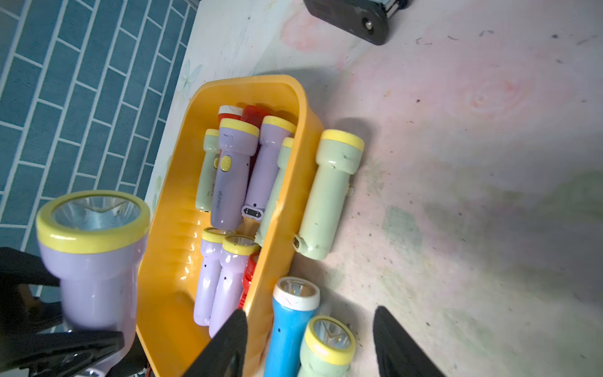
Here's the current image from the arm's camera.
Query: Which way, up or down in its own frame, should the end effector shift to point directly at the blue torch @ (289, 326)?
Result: Down.
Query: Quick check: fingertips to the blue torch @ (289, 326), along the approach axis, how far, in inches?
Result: Approximately 2.5 inches.
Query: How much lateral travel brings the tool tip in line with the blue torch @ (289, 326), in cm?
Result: 1.5 centimeters to the left.
